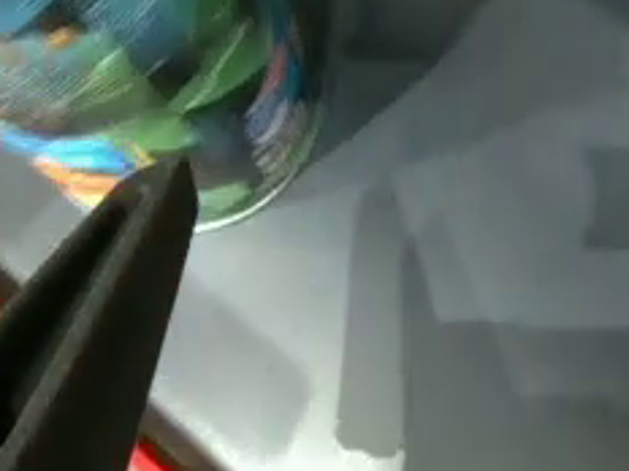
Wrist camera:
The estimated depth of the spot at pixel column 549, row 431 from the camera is twenty centimetres.
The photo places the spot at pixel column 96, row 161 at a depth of seventeen centimetres.
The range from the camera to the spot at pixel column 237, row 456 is twenty-one centimetres.
